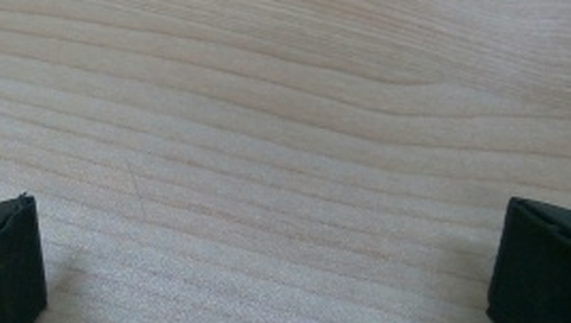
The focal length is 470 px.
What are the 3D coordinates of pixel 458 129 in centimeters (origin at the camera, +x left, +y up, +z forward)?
(-4.2, 0.8, 12.2)

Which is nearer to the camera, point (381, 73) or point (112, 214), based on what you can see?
point (112, 214)

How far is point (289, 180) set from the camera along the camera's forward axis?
0.110 meters

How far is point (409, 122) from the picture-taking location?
12.1cm

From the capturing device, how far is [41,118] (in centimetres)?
11.0

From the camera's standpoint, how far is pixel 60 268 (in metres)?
0.093

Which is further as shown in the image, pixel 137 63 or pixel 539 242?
pixel 137 63

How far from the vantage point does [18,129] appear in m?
0.108

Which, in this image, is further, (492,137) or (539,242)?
(492,137)

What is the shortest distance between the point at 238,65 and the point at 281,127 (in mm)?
22

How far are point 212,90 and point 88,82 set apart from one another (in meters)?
0.033

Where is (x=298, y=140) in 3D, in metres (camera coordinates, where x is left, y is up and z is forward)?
(-0.003, 0.005, 0.116)

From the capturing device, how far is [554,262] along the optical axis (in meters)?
0.076

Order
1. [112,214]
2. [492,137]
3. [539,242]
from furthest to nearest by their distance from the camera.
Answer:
[492,137]
[112,214]
[539,242]

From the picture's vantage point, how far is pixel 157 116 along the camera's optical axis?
115 mm

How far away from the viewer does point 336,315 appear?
9.6 cm

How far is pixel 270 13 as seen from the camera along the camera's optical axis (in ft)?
0.445

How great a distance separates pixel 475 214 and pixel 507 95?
0.037m

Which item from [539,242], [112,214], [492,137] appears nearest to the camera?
[539,242]

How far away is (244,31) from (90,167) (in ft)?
0.188

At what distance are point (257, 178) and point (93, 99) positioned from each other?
0.156ft

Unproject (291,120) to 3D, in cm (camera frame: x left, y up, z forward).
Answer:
(-0.1, 1.0, 11.8)

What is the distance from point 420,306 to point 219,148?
0.056 metres
